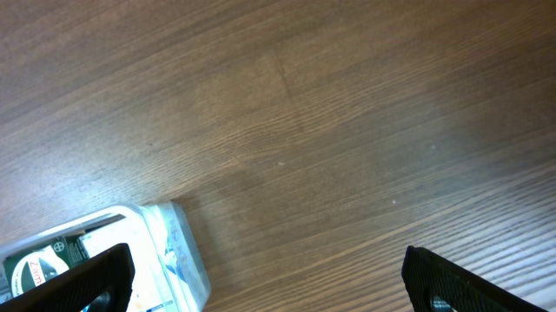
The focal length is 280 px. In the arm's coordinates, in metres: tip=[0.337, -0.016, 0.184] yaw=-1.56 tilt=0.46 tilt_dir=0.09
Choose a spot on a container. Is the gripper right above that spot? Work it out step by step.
Container: pixel (170, 286)
Spot straight below the gripper: (284, 195)
Gap right in the picture ≈ -0.100 m
Gap up in the picture ≈ -0.078 m
Picture right, in the arm's axes = (cos(yaw), sin(yaw)) = (cos(-1.56), sin(-1.56)) = (0.011, -1.000)
Picture up, in the arm's axes = (-sin(yaw), cos(yaw)) = (1.000, 0.011)
Move = gap right × picture right + gap up × picture up = -0.100 × (0.011, -1.000) + (-0.078) × (1.000, 0.011) = (-0.079, 0.099) m
New position = tip + move = (0.337, -0.016) + (-0.079, 0.099) = (0.258, 0.083) m
Distance to move = √((-0.079)² + 0.099²) = 0.127 m
Lined up (within 0.02 m)? 0.127 ≥ 0.02, so no
